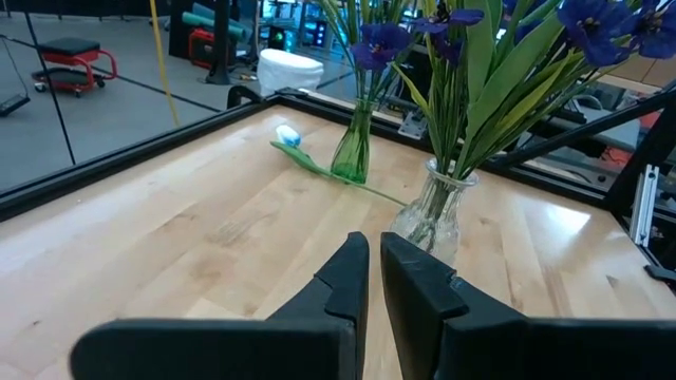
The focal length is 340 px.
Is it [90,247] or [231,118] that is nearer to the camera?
[90,247]

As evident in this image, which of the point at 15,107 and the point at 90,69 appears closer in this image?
the point at 15,107

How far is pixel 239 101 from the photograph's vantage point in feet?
2.383

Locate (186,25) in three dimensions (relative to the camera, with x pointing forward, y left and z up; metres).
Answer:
(4.074, 1.858, 2.015)

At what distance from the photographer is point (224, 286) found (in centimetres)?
31.2

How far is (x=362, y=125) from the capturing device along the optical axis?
1.670 ft

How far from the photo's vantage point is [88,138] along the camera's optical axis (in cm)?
215.4

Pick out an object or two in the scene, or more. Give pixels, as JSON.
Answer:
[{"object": "green glass vase", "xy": [352, 153]}, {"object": "clear glass vase", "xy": [433, 206]}]

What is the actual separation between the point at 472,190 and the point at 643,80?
2.326m

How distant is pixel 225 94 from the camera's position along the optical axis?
3.434m

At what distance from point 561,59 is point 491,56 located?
40mm

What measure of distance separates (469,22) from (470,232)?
344 millimetres

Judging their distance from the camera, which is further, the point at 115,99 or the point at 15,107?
the point at 115,99

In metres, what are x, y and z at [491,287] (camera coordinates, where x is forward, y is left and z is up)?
(0.394, -0.174, -0.109)

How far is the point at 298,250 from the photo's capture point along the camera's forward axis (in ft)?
1.238

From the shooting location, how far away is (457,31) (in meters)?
0.224

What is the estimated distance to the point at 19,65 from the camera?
9.046 ft

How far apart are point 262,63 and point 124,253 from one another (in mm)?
2364
